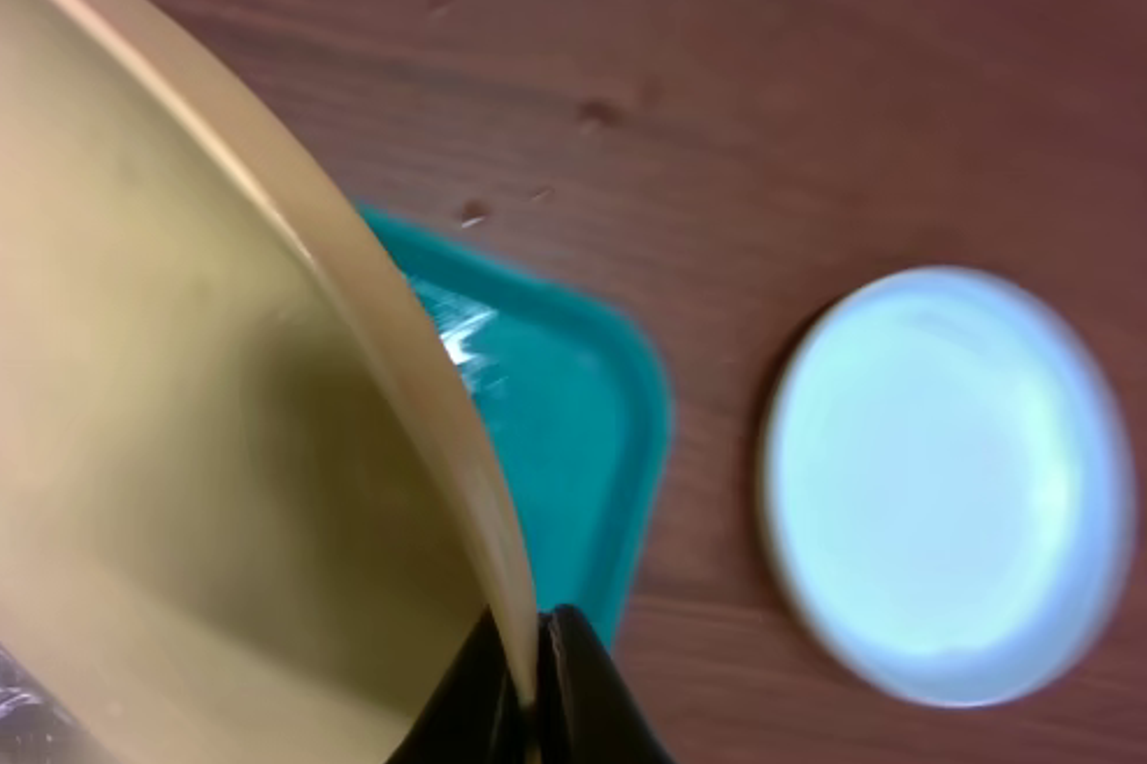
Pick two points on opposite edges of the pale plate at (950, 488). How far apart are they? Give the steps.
Real span ≈ 19.5 cm
Edge pixels: (947, 268), (947, 704)
Span in pixels = 704 − 268 = 436 px
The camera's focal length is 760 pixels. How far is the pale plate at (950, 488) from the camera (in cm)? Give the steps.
Depth = focal length × real span / span in pixels = 760 × 19.5 / 436 = 34.0 cm
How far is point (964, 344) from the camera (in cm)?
35.8
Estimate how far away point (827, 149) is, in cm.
35.8
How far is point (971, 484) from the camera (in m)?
0.35
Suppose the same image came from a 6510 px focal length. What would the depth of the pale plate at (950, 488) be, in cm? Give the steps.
Depth = focal length × real span / span in pixels = 6510 × 19.5 / 436 = 291.2 cm
